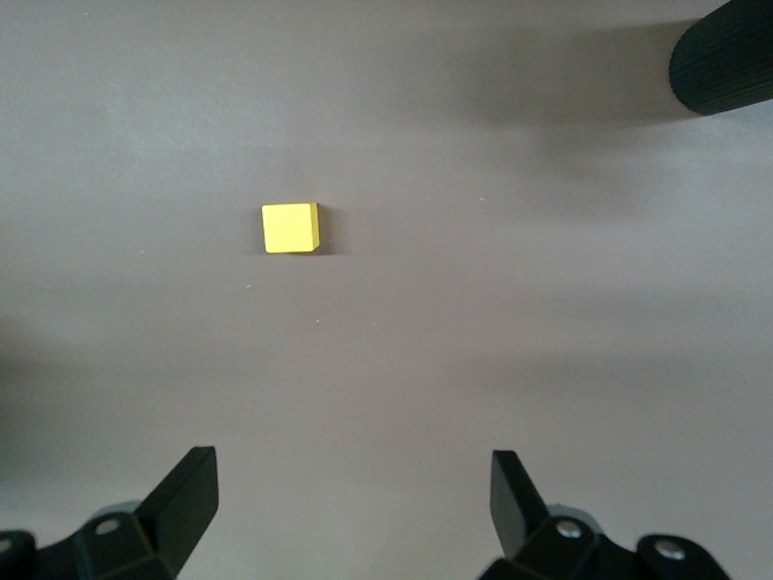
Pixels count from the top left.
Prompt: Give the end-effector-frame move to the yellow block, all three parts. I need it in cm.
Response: 8.5 centimeters to the left, 8.8 centimeters up, 32.7 centimeters forward

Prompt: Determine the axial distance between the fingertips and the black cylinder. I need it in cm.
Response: approximately 24.1 centimeters

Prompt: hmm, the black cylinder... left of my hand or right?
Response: right

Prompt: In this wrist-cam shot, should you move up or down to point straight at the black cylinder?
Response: up

